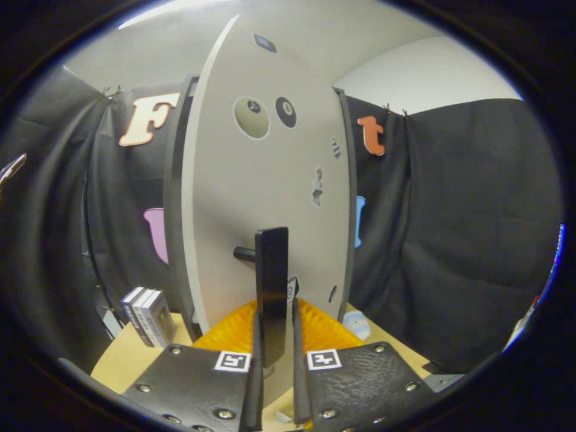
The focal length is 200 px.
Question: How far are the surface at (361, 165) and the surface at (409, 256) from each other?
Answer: 461 mm.

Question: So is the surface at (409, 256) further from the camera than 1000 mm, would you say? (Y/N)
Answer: N.

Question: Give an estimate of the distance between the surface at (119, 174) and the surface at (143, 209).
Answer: 192 mm.

